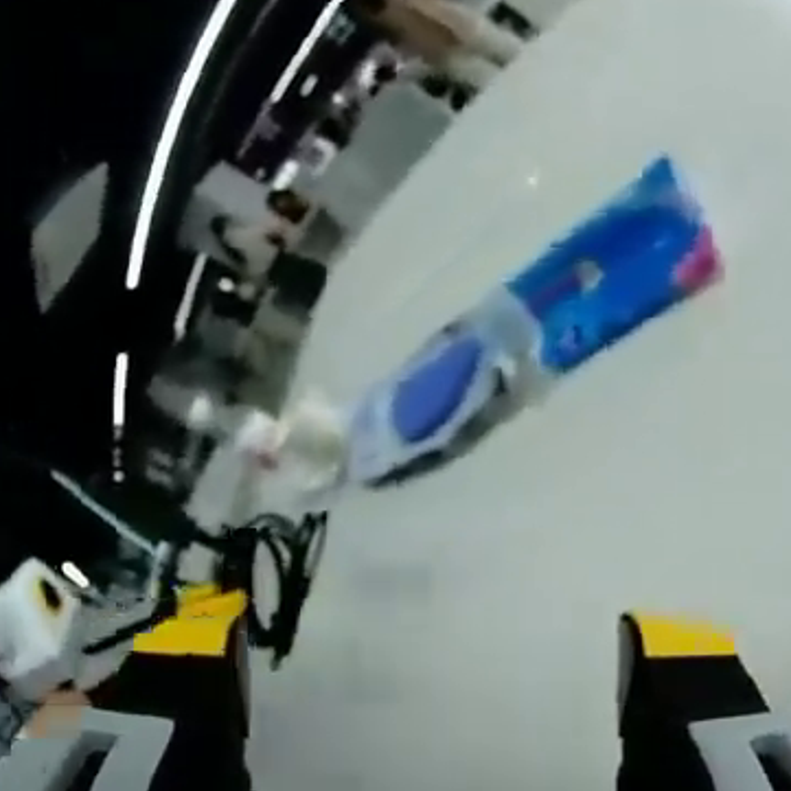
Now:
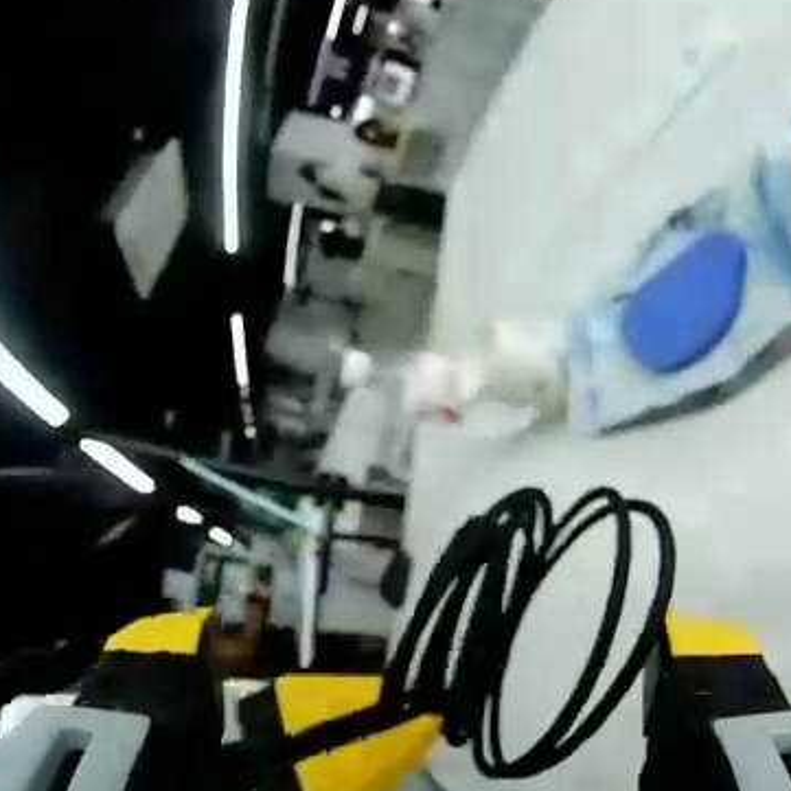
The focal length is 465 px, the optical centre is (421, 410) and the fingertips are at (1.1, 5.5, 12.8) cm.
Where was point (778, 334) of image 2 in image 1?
[474, 415]
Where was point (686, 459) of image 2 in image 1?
[415, 503]
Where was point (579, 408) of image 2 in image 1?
[355, 464]
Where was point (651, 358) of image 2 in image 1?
[405, 429]
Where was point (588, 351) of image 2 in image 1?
[369, 422]
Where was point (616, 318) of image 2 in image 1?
[390, 399]
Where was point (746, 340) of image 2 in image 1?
[458, 419]
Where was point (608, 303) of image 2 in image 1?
[390, 387]
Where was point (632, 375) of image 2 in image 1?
[392, 442]
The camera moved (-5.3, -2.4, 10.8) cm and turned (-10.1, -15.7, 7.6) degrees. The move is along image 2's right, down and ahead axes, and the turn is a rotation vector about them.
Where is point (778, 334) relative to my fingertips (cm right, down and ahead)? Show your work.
Match in image 1: (474, 415)
Lens distortion: too large to triangulate
Depth ≈ 16.3 cm
Right of the camera ≈ 16.2 cm
Down from the camera ≈ -3.5 cm
From the fingertips = (right, down, depth) − fingertips = (16.2, -3.5, 16.3) − (1.1, 5.5, 12.8) = (15.1, -9.0, 3.5) cm
Between the fingers? no
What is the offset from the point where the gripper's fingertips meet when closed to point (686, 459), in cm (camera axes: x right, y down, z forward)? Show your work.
Match in image 1: (415, 503)
Lens distortion: too large to triangulate
Depth ≈ 22.6 cm
Right of the camera ≈ 14.7 cm
Down from the camera ≈ 2.7 cm
From the fingertips = (right, down, depth) − fingertips = (14.7, 2.7, 22.6) − (1.1, 5.5, 12.8) = (13.6, -2.8, 9.8) cm
Between the fingers? no
